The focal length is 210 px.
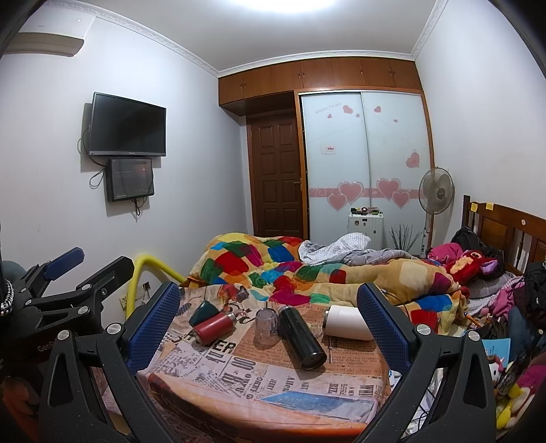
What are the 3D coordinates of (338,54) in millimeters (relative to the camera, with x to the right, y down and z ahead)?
(857, -2038, 1774)

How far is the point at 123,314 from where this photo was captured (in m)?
1.210

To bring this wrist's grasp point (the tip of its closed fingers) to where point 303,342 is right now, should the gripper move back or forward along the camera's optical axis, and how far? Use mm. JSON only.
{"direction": "forward", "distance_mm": 293}

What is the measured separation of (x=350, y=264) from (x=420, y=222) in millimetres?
1656

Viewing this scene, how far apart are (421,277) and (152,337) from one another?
2.998 feet

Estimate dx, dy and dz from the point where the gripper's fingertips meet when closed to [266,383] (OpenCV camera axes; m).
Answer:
(-0.002, 0.313, 0.240)

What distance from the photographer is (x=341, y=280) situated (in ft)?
3.015

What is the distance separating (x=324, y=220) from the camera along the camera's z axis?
237.5 centimetres

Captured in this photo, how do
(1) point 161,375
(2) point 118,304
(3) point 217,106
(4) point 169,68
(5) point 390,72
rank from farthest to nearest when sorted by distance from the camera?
(3) point 217,106 → (5) point 390,72 → (4) point 169,68 → (2) point 118,304 → (1) point 161,375

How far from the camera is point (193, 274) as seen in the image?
113.7cm

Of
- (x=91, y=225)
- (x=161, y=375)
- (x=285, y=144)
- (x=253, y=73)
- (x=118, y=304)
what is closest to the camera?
(x=161, y=375)

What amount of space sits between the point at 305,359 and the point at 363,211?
1881 millimetres

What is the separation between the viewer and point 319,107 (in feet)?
6.898

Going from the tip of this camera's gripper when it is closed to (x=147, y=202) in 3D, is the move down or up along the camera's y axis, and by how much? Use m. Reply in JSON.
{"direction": "up", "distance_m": 0.221}

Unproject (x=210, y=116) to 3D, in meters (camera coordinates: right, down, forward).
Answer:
(-0.697, -1.348, 2.294)

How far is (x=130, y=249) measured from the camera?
1.332 m

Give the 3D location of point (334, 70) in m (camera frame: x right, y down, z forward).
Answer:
(0.790, -1.807, 1.879)

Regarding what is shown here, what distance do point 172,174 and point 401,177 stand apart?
7.753 ft

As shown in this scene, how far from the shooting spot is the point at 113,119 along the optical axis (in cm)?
103.2

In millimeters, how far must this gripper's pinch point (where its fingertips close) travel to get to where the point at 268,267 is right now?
1079

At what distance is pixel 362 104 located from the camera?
1915 mm

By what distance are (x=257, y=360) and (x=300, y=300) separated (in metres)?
0.430

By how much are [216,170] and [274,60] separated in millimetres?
1626

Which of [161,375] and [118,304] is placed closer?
[161,375]

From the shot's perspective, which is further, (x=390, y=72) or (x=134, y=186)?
(x=390, y=72)

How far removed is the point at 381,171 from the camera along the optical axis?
79.49 inches
